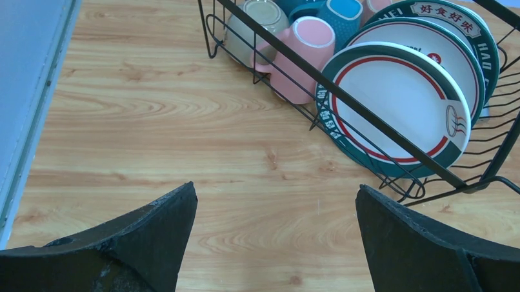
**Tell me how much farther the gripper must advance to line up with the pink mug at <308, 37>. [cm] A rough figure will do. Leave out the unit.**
26

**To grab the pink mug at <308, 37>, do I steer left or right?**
right

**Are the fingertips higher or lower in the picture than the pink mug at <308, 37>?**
lower

